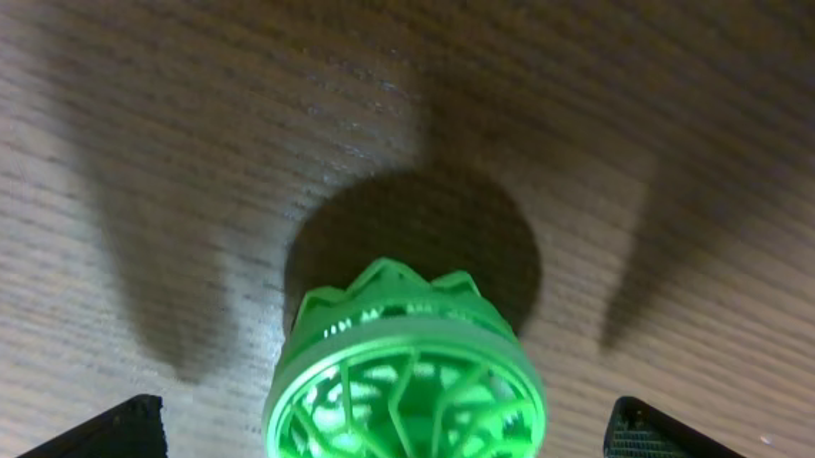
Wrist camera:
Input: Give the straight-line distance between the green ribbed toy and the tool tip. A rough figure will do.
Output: 2 centimetres
